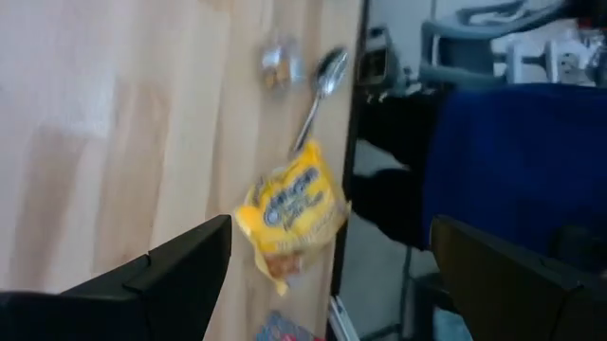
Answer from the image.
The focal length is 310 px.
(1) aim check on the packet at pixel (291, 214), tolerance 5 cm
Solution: no
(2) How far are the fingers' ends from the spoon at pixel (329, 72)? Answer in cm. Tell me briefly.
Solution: Estimated at 29.6 cm.
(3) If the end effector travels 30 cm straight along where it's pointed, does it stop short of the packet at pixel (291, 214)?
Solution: no
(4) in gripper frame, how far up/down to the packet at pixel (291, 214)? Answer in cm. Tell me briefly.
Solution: Go 8.8 cm down.
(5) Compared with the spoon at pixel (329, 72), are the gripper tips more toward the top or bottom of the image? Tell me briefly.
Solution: The gripper tips are nearer the bottom of the image than the spoon at pixel (329, 72).
